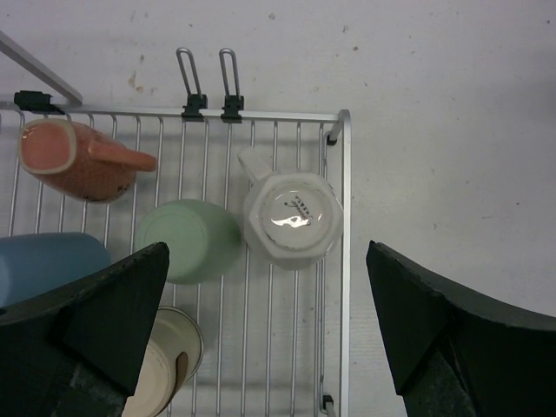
Scanning the image left to right, which of the white cup at (x=292, y=208) or the green cup at (x=201, y=234) would the arm reach last? Return JSON.

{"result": "the white cup"}

Suppose the white cup at (x=292, y=208) gets carried past the green cup at (x=201, y=234) to its far side. Would it go right or left across the image? Return JSON.

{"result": "left"}

